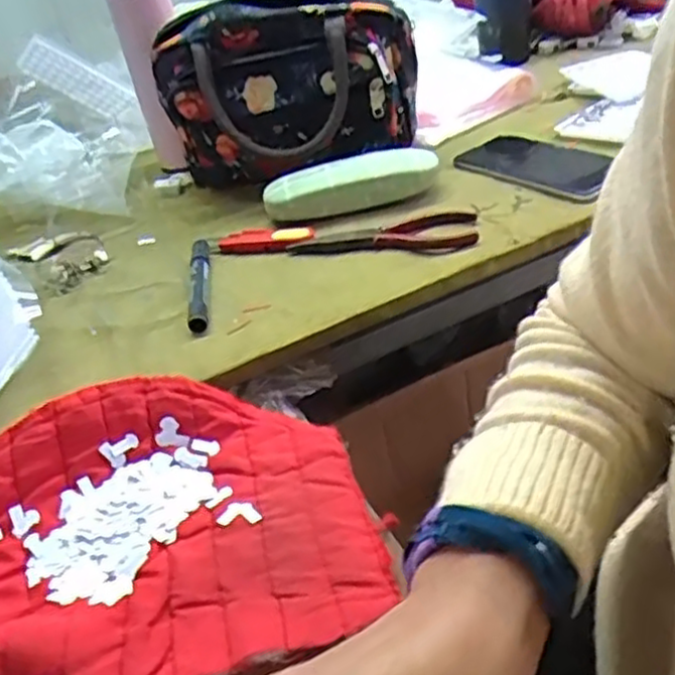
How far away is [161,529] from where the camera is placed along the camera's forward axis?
17.05 inches

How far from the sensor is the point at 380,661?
9.22 inches

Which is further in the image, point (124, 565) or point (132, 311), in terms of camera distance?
point (132, 311)

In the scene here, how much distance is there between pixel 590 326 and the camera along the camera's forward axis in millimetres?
363

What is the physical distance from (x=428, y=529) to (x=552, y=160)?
0.880m

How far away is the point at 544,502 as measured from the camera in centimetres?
28.8

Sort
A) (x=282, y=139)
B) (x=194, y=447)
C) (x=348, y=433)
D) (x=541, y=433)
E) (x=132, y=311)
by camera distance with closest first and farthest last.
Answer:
(x=541, y=433) < (x=194, y=447) < (x=132, y=311) < (x=282, y=139) < (x=348, y=433)

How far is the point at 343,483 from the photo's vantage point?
1.459ft

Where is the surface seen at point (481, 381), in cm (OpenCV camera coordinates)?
(17.6, 5.4, 91.2)

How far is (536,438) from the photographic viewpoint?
0.324m

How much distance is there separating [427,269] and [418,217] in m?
0.096

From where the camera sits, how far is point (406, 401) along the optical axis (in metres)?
0.857

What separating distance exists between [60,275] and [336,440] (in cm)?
32.0

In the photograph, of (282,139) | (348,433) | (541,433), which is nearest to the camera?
(541,433)

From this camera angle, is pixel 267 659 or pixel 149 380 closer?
pixel 267 659

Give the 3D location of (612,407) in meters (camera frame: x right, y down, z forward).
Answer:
(0.127, 0.032, 0.345)

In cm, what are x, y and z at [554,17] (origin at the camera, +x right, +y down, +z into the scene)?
(28.6, -42.2, 97.8)

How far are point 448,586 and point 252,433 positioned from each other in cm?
24.2

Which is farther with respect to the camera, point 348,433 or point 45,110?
point 45,110

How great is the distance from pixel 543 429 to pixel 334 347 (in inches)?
9.79

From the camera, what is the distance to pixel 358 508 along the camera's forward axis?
426 mm

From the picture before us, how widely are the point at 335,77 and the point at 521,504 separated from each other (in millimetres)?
510

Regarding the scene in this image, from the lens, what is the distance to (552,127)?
0.756m
